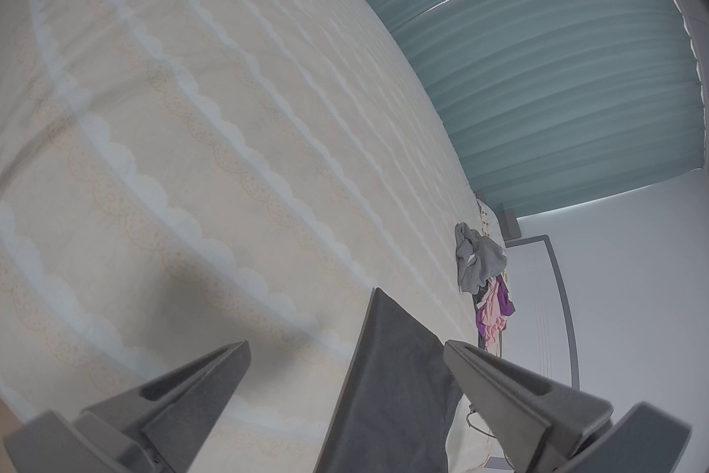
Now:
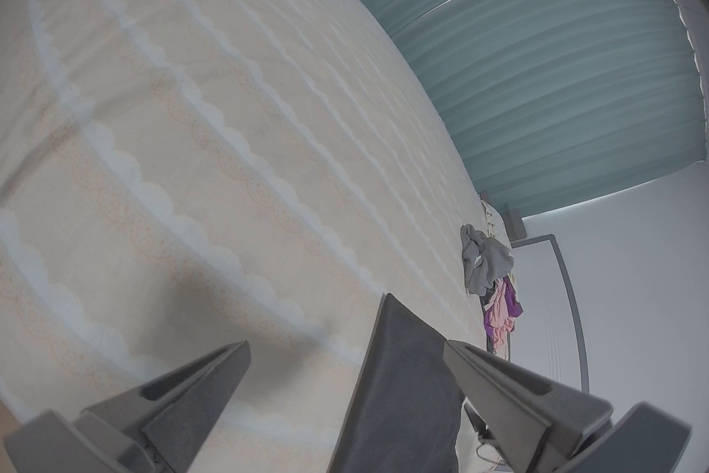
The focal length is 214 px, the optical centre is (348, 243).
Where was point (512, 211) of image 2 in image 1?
[507, 211]
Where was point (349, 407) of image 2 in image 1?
[339, 401]
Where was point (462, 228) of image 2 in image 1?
[457, 226]
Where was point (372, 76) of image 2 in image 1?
[371, 72]
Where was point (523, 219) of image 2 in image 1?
[518, 219]
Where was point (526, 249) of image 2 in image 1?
[520, 249]
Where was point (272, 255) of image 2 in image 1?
[265, 249]
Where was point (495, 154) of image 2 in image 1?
[492, 154]
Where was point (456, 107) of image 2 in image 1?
[455, 105]
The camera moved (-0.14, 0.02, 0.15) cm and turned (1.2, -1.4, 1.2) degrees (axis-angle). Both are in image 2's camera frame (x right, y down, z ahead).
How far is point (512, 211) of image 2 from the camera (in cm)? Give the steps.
In image 1: (507, 211)
Lens distortion: too large to triangulate
Depth by eye ≈ 152.1 cm
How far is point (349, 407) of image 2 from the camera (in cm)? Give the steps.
In image 1: (339, 401)
Lens distortion: too large to triangulate
Depth by eye ≈ 16.3 cm
